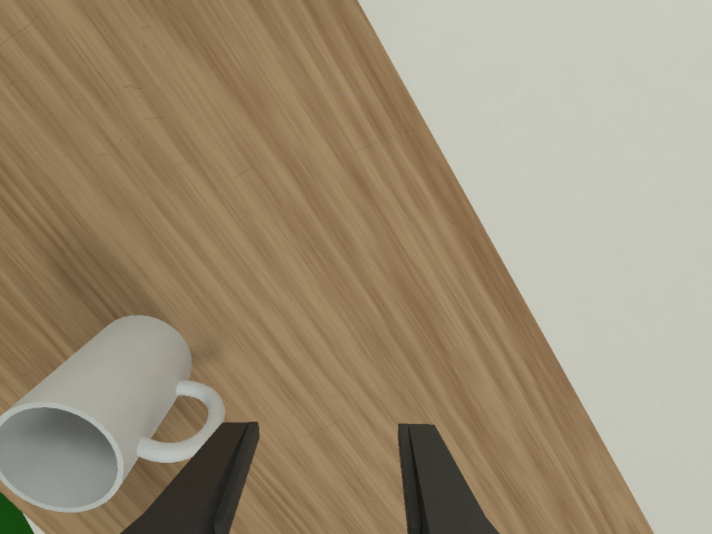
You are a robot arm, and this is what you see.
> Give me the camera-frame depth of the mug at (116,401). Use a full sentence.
The mug at (116,401) lies at roughly 0.244m from the camera.
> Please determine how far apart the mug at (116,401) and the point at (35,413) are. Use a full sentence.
The distance of the mug at (116,401) from the point at (35,413) is about 0.059m.
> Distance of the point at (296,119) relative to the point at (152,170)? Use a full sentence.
The actual distance between the point at (152,170) and the point at (296,119) is close to 0.094m.
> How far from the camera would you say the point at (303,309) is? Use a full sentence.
The image puts the point at (303,309) at a depth of 0.318m.
